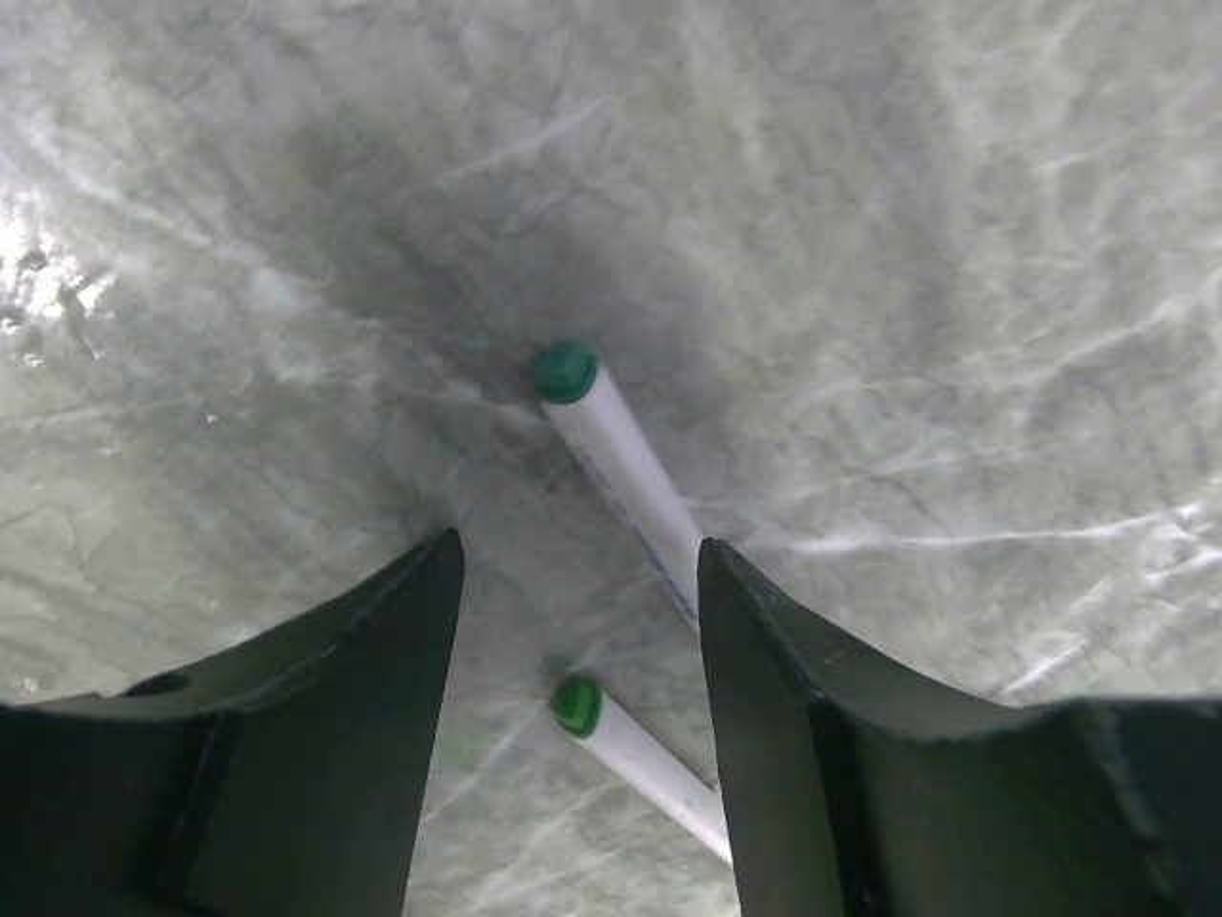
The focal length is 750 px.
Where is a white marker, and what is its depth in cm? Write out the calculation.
Location: (592, 717)
Opposite edges: (634, 786), (666, 750)
Apparent size = √((666 - 634)² + (786 - 750)²) = 48 px
Actual size ≈ 1.2 cm
Depth = focal length × actual size / apparent size = 750 × 1.2 / 48 = 18.8 cm
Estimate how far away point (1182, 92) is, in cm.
15.5
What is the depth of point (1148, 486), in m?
0.210
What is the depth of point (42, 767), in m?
0.045
